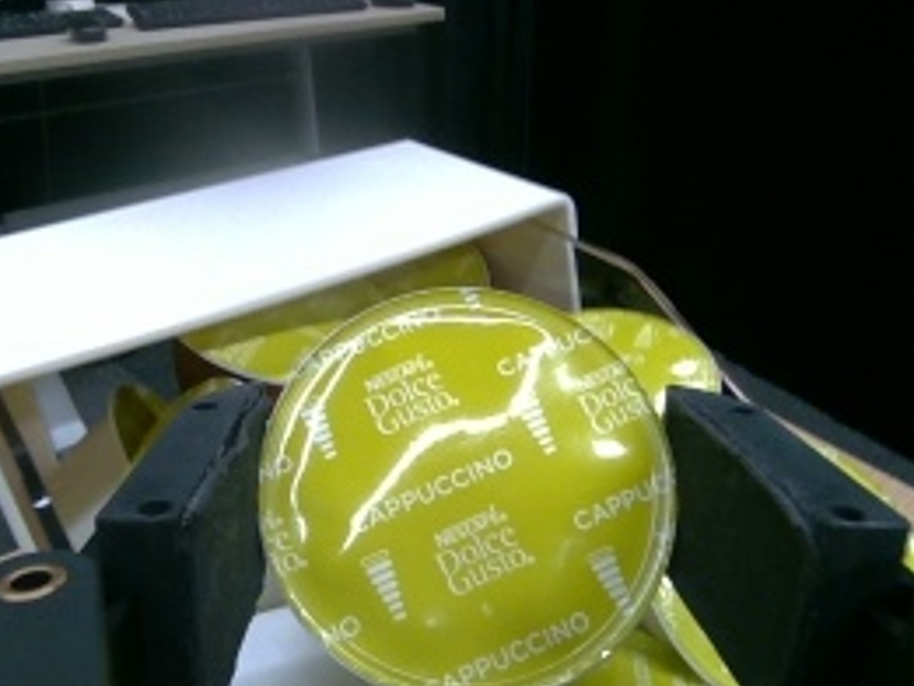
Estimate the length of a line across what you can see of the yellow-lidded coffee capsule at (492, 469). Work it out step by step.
True size ≈ 4.9 cm
Edges: (322, 640), (611, 350)
Apparent size = sqrt((611 - 322)^2 + (640 - 350)^2) = 409 px
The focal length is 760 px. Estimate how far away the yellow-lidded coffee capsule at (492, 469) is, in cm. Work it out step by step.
Depth = focal length * true size / apparent size = 760 * 4.9 / 409 = 9.1 cm
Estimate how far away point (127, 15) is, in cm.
130.3
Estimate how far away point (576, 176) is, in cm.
137.3
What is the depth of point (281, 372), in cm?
14.8
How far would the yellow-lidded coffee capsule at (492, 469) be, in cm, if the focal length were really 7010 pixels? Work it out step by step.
Depth = focal length * true size / apparent size = 7010 * 4.9 / 409 = 84.0 cm
